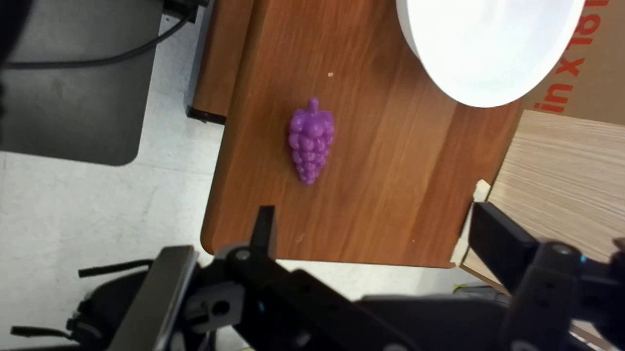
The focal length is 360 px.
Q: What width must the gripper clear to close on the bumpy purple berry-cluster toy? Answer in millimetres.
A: 40 millimeters wide.
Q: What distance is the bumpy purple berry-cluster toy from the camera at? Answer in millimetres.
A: Looks like 310 millimeters.
